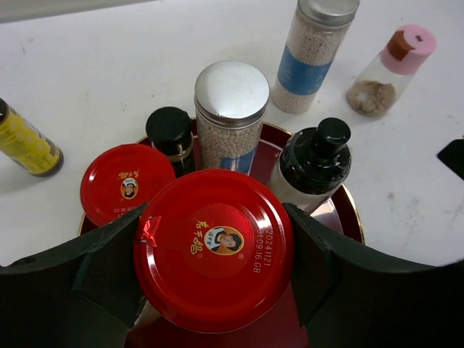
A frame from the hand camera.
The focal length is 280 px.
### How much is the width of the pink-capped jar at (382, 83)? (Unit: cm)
Around 5.0 centimeters, I'd say.

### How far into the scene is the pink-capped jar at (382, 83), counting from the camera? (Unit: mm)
Somewhere near 348 millimeters.

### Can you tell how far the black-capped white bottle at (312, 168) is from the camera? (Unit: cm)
It's 23.0 centimeters away.

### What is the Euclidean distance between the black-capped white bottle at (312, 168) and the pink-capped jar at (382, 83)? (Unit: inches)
Around 8.0 inches.

